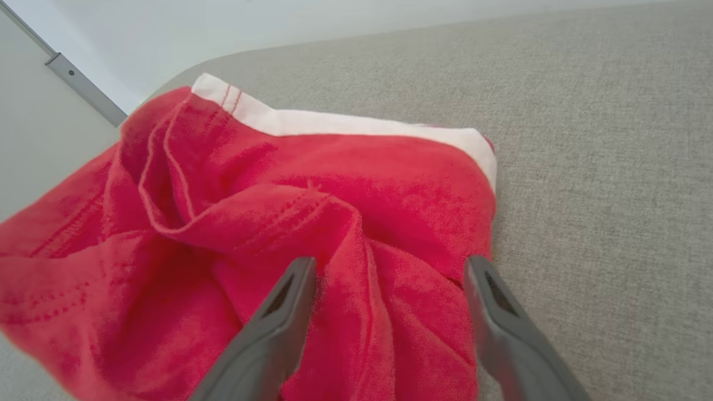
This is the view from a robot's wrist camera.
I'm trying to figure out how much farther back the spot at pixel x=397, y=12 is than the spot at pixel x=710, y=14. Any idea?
26.3 cm
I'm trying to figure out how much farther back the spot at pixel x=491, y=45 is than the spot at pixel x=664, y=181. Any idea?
9.6 cm
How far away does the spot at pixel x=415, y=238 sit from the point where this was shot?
12.3 cm
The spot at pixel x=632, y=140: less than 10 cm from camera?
No
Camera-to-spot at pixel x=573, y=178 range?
14.0 cm
